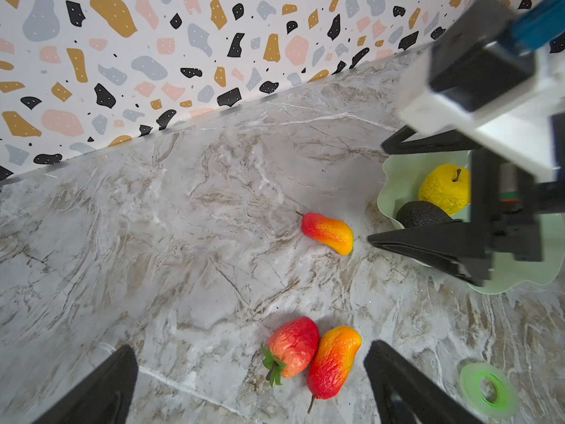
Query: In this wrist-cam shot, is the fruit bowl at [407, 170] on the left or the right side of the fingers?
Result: I'd say right.
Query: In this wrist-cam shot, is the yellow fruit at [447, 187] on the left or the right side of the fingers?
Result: I'd say right.
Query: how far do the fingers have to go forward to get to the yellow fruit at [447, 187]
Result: 0.254 metres more.
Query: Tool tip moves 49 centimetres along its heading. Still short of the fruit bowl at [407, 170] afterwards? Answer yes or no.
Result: no
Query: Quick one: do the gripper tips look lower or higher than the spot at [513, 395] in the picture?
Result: The gripper tips are higher in the picture.
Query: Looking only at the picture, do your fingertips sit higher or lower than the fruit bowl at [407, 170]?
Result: In the picture, the fingertips appear lower than the fruit bowl at [407, 170].
